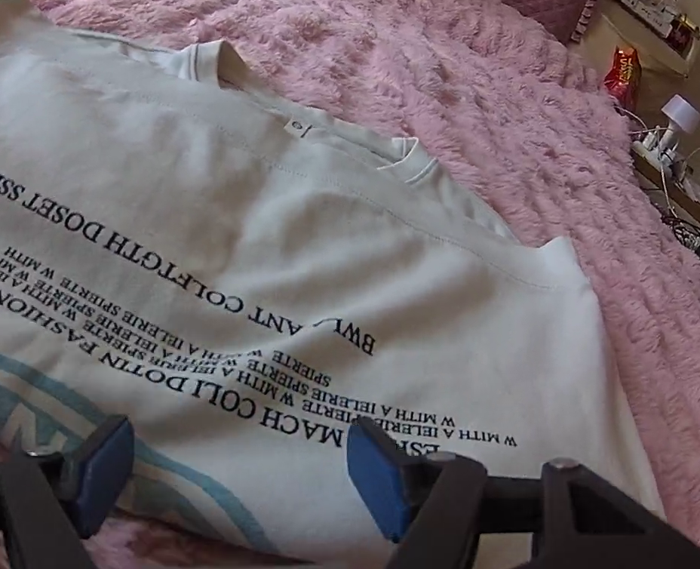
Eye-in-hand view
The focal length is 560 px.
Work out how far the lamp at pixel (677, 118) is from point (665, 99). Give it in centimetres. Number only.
63.5

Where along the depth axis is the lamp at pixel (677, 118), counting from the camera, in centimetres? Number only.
126.0

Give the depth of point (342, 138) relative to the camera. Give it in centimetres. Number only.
41.5

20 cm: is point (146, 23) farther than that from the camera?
yes

